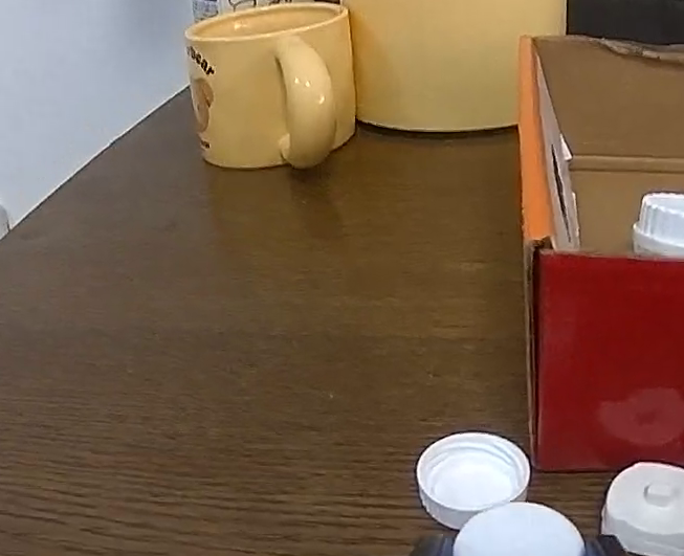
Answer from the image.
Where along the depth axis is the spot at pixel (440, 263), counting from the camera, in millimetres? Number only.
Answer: 321
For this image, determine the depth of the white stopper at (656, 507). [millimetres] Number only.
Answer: 178
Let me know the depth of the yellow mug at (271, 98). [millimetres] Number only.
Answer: 410
